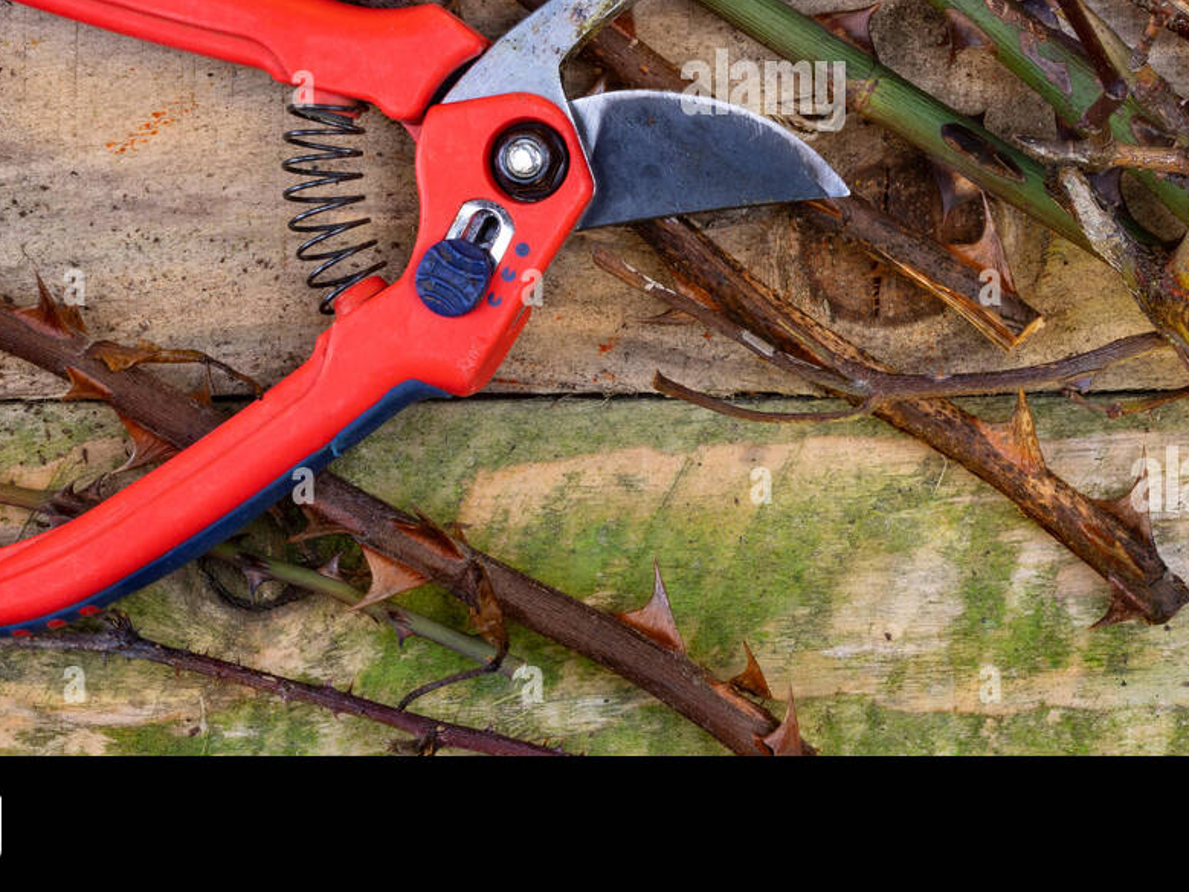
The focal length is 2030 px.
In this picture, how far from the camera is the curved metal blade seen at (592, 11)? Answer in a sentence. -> The range from the camera to the curved metal blade seen at (592, 11) is 384 mm.
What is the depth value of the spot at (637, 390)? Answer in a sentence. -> The picture puts the spot at (637, 390) at a depth of 421 mm.
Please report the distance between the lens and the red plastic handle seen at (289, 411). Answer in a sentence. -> The red plastic handle seen at (289, 411) appears at a camera distance of 377 mm.
